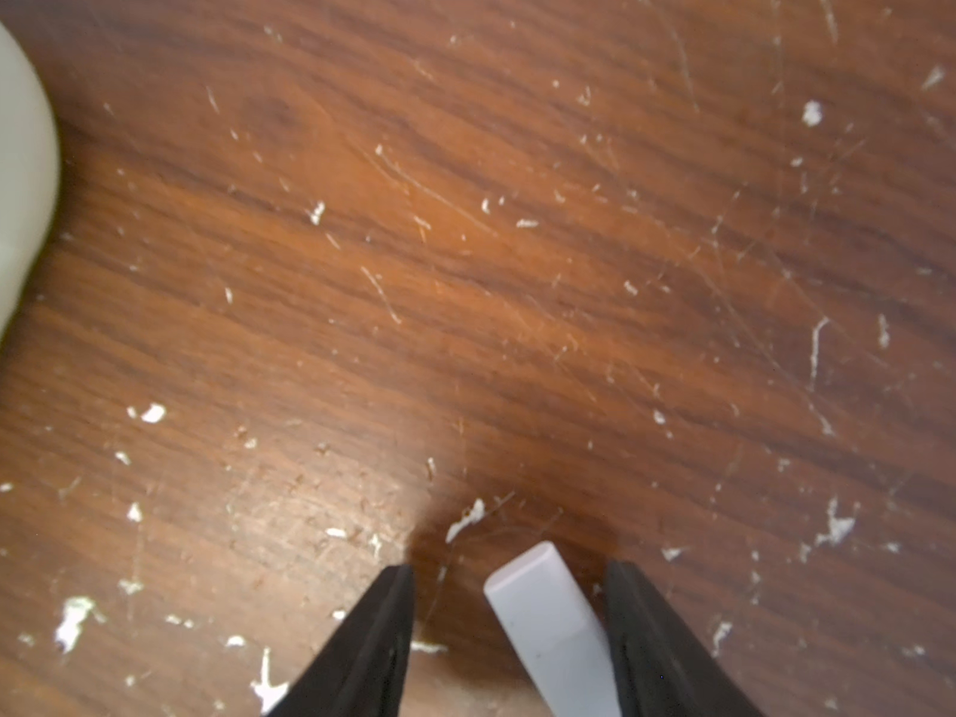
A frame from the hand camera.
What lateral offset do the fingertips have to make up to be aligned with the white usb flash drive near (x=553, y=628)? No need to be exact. 1 cm to the right
